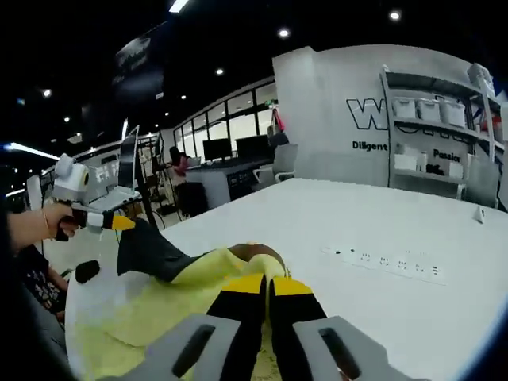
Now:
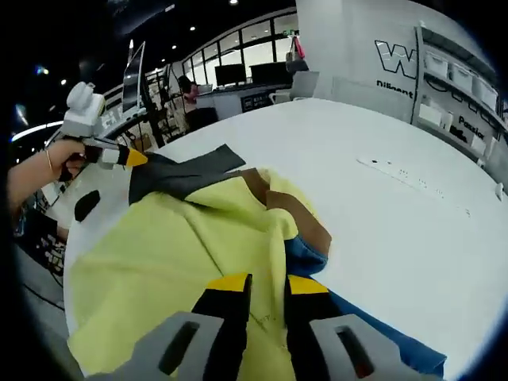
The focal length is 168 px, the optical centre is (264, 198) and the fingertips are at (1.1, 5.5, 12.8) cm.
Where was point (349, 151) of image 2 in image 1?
[316, 240]
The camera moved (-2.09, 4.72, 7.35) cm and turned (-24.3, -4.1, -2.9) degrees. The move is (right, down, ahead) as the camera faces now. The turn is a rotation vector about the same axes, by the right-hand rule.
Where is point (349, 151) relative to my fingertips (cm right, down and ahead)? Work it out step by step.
Match in image 1: (316, 240)
Lens distortion: too large to triangulate
Depth ≈ 27.9 cm
Right of the camera ≈ 16.2 cm
Down from the camera ≈ -9.0 cm
Offset = (right, down, depth) − fingertips = (16.2, -9.0, 27.9) − (1.1, 5.5, 12.8) = (15.1, -14.5, 15.1) cm
Between the fingers? no
